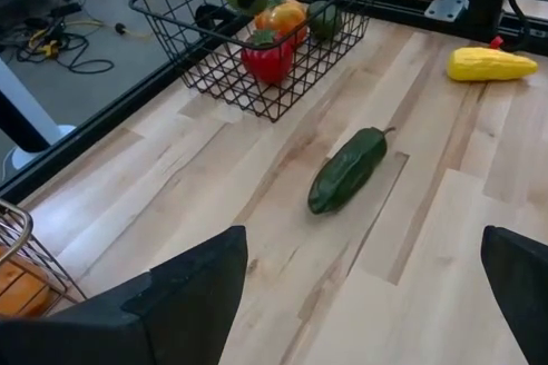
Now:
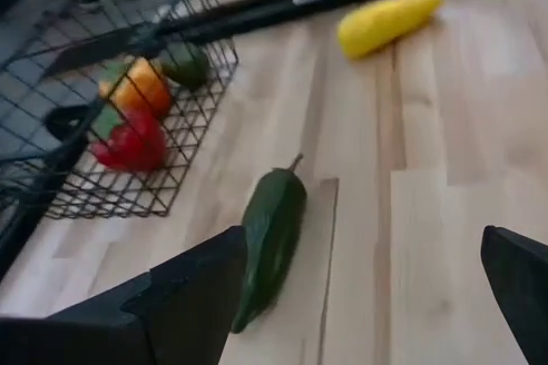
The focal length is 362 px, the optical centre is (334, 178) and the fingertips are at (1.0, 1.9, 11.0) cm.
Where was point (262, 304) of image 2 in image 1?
[333, 205]
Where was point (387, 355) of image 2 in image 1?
[400, 271]
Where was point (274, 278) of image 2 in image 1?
[346, 194]
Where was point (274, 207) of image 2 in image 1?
[365, 151]
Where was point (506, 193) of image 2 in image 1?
[516, 216]
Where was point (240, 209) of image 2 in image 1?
[331, 144]
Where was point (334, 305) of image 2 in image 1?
[377, 229]
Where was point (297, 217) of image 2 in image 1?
[373, 166]
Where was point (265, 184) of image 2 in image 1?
[362, 134]
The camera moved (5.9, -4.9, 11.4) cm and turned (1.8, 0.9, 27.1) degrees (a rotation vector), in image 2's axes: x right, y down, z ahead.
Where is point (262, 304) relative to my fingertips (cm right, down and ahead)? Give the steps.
In image 1: (333, 205)
Lens distortion: small
With the camera's turn undone = (333, 205) rotated by (-1.8, -0.9, -27.1) degrees = (343, 215)
Disparity in y = 215 - 304 = -89 px
Pixels from centre = 215 - 178 = 37 px
Depth = (focal length · move down - pixels from centre · move ahead) / disparity = (362 · (-4.9) - 37 · 11.4) / (-89) = (-1773.8 - 421.8) / (-89) = -2195.6 / (-89) = 24.7 cm
Right of the camera = (x - centre x) · depth / focal length = (262 - 334) · 24.7 / 362 = -4.9 cm
Down from the camera = (y - centre y) · depth / focal length = (304 - 178) · 24.7 / 362 = 8.6 cm
From the fingertips = (right, down, depth) - fingertips = (-4.9, 8.6, 24.7) - (1.0, 1.9, 11.0) = (-5.9, 6.7, 13.7) cm
Between the fingers? no
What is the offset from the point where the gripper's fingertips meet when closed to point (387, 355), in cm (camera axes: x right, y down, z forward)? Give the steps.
In image 1: (400, 271)
Lens distortion: small
With the camera's turn undone = (400, 271) rotated by (-1.8, -0.9, -27.1) degrees = (433, 243)
Disparity in y = 243 - 355 = -112 px
Pixels from centre = 243 - 178 = 65 px
Depth = (focal length · move down - pixels from centre · move ahead) / disparity = (362 · (-4.9) - 65 · 11.4) / (-112) = (-1773.8 - 741) / (-112) = -2514.8 / (-112) = 22.5 cm
Right of the camera = (x - centre x) · depth / focal length = (387 - 334) · 22.5 / 362 = 3.3 cm
Down from the camera = (y - centre y) · depth / focal length = (355 - 178) · 22.5 / 362 = 11.0 cm
From the fingertips = (right, down, depth) - fingertips = (3.3, 11.0, 22.5) - (1.0, 1.9, 11.0) = (2.3, 9.1, 11.5) cm
Between the fingers? no
